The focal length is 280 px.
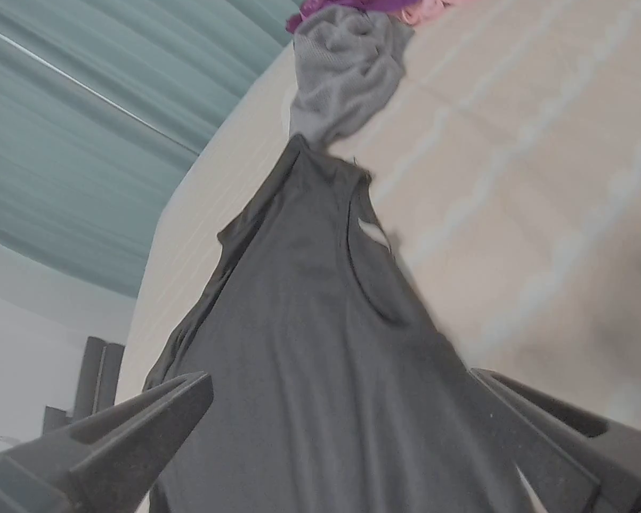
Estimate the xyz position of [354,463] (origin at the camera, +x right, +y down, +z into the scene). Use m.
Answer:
(0.021, 0.136, 0.157)

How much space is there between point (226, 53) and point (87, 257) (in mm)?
1901

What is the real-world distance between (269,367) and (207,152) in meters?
1.124

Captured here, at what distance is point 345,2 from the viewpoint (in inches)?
10.84

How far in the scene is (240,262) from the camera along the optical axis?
371mm

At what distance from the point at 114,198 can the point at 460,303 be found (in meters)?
2.109

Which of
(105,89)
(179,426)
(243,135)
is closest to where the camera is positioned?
(179,426)

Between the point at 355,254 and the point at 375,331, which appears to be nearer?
the point at 375,331

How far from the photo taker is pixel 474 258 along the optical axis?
0.160 metres

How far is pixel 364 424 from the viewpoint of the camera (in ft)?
0.533

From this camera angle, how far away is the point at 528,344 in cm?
12.0

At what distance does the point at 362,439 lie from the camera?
0.524ft

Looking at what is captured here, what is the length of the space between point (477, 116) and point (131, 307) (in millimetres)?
2849

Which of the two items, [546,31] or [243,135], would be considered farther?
[243,135]

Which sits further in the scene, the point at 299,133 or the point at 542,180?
the point at 299,133

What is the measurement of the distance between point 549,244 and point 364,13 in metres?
0.370

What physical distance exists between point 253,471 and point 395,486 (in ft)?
0.499

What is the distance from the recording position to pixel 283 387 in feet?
0.766

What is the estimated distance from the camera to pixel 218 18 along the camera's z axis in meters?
1.026

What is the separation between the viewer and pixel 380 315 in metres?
0.189

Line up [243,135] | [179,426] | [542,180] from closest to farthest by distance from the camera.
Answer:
[179,426] < [542,180] < [243,135]

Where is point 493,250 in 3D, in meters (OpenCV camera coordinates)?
(0.106, -0.003, 0.152)

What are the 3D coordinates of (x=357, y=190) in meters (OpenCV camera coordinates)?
(0.034, -0.061, 0.250)
